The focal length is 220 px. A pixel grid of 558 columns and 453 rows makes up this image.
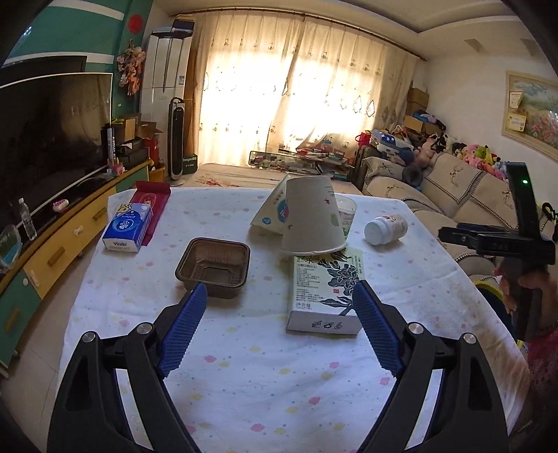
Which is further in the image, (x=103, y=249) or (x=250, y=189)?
(x=250, y=189)

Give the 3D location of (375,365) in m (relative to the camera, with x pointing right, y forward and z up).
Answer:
(0.092, 0.156, -0.126)

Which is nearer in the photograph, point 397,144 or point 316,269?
point 316,269

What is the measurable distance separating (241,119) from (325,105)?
3.563 feet

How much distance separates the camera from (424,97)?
200.4cm

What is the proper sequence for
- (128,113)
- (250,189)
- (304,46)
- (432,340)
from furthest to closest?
(304,46) → (128,113) → (250,189) → (432,340)

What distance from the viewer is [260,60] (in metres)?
2.03

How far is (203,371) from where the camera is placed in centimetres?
13.6

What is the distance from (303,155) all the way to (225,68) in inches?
60.19

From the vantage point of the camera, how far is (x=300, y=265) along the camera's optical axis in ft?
0.72

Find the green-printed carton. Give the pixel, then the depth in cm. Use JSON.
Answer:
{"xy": [326, 291], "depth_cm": 19.1}

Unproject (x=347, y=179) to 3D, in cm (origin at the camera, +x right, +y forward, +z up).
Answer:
(86.1, 247.5, 61.6)

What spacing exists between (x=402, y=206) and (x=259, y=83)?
8.312 ft

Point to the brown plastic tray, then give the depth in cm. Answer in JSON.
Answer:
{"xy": [213, 267], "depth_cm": 23.8}

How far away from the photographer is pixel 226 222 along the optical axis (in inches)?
12.60

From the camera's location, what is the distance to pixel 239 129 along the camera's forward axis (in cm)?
250.3

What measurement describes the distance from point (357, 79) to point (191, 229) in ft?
9.60

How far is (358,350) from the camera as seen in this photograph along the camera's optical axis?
170 mm

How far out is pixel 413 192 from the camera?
1.58 m

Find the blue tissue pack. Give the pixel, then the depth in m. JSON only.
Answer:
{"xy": [129, 227], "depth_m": 0.229}
